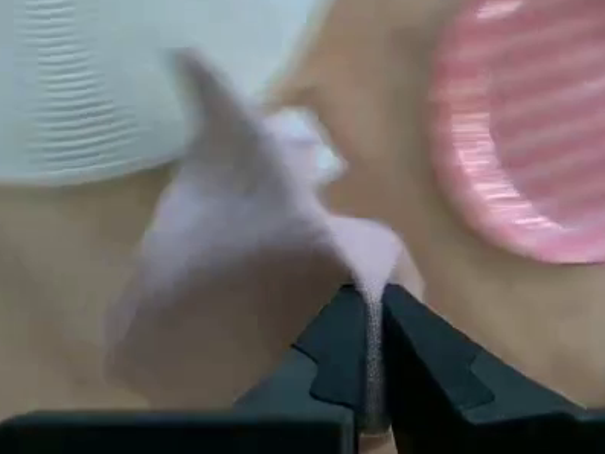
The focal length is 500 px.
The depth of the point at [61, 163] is 29.8 cm.
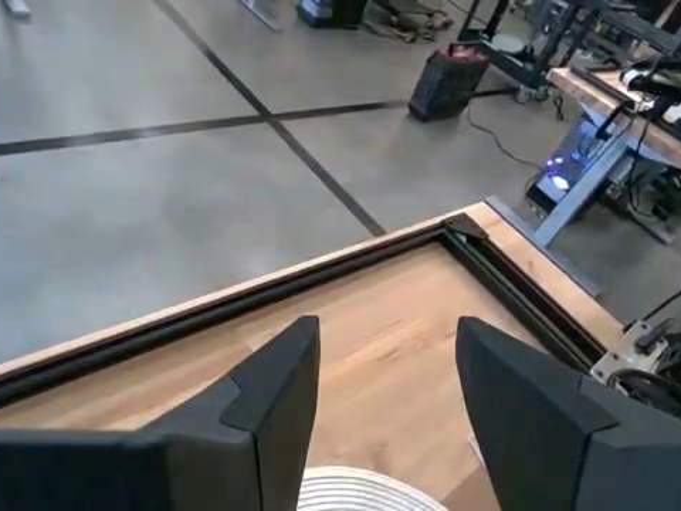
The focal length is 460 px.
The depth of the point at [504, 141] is 321.1 cm.
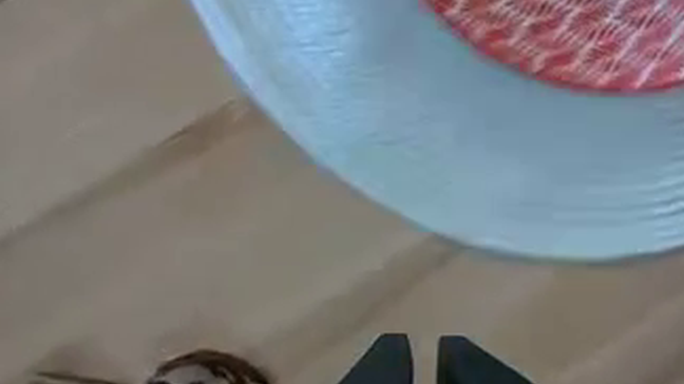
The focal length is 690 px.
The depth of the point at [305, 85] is 26.1 cm.
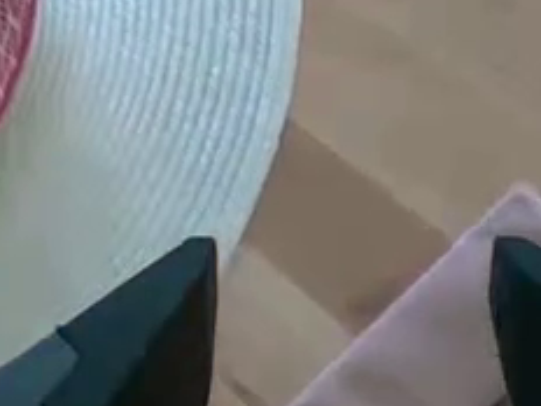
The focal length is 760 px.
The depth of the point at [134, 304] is 8.3 cm.
